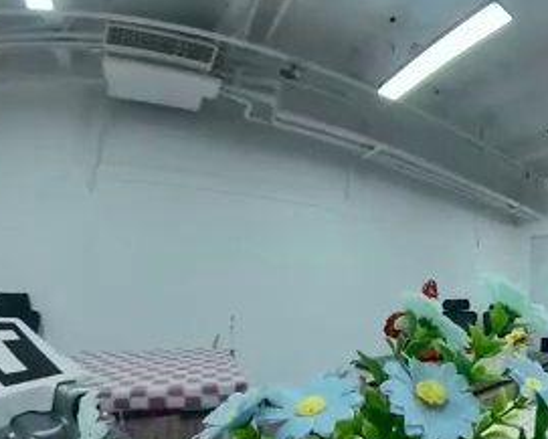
Of point <207, 239> and point <164, 67>, the camera is closer to point <164, 67>.
The distance between the lens and point <304, 45> is 3.15 m.
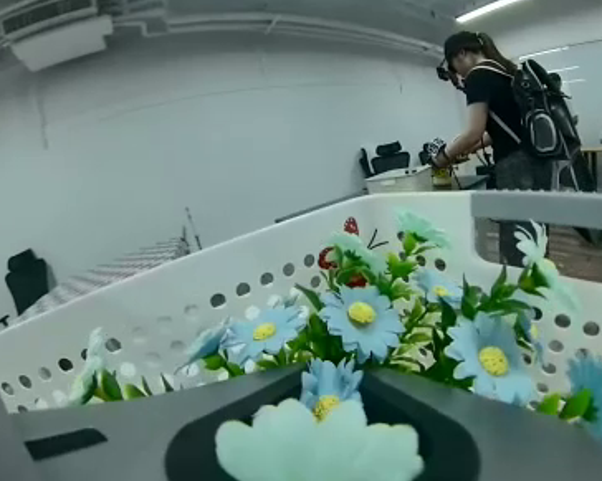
Of point <114, 189> and point <376, 157>, the camera is closer to point <114, 189>.
The distance between the lens and point <445, 154> is 1.13 m.
